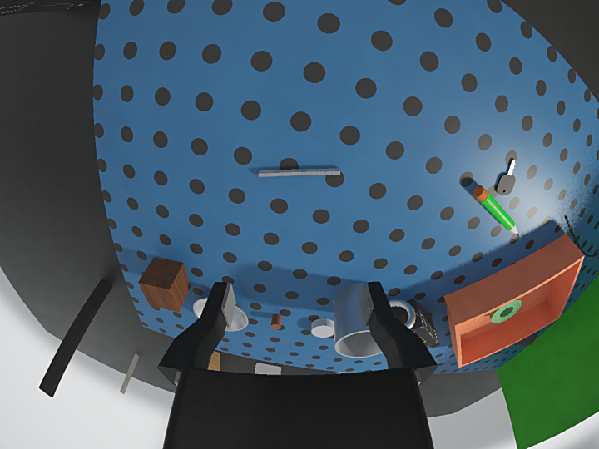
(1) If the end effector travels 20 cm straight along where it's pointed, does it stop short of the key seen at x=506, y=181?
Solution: no
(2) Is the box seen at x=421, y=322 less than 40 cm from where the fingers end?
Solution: yes
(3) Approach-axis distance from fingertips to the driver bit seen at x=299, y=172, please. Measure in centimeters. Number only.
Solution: 14.9
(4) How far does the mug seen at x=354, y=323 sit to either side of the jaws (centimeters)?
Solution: 6.9 to the right
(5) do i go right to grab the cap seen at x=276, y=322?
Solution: no
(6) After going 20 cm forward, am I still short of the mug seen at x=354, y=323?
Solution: no
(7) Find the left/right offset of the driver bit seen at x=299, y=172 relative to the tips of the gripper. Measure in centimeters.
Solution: 0.2 to the right
